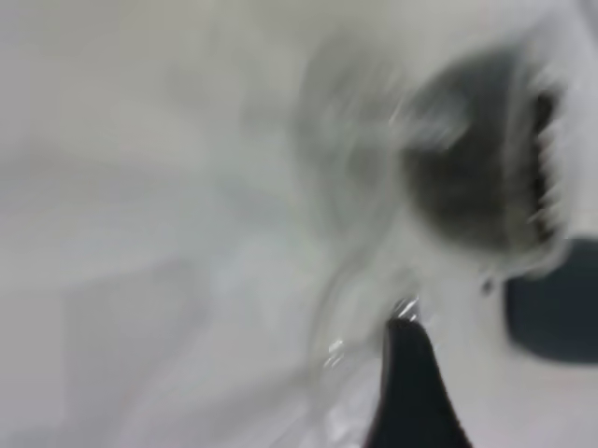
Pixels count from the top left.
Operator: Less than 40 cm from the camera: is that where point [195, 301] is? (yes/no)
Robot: yes
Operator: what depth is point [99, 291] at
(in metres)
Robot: 0.157 m
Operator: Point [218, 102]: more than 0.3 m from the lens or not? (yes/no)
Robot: no
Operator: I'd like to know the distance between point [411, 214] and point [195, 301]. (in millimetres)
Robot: 97 mm
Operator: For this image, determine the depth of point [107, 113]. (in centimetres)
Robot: 15.5 cm
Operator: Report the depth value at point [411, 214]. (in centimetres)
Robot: 23.3 cm
